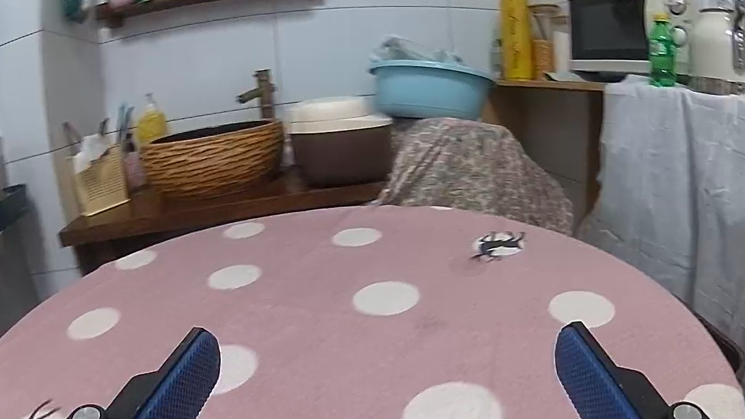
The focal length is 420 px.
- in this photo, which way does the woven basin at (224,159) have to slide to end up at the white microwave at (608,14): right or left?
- right
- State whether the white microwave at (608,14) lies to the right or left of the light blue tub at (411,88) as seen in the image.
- right
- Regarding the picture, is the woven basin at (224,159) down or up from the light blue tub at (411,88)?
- down
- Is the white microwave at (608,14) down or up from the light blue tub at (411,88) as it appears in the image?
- up
